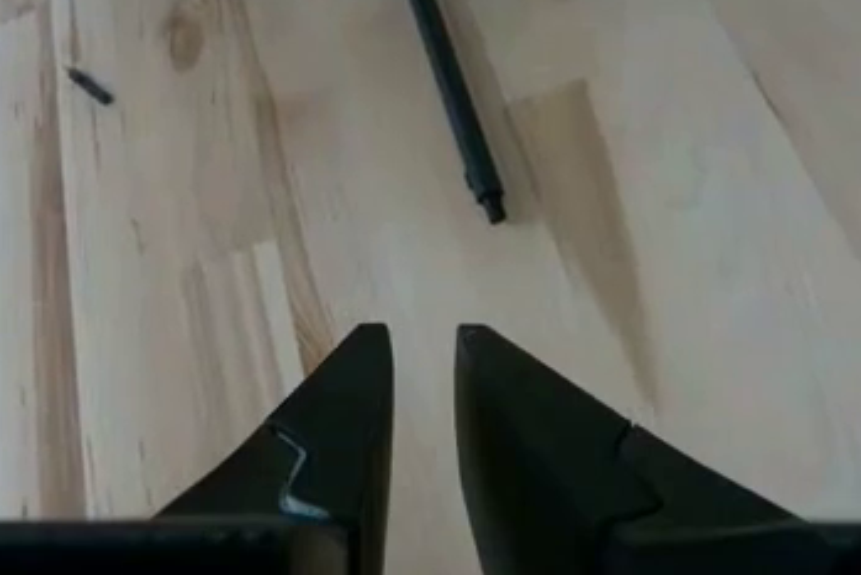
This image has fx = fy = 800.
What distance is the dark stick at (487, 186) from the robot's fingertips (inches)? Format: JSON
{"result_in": 6.8}
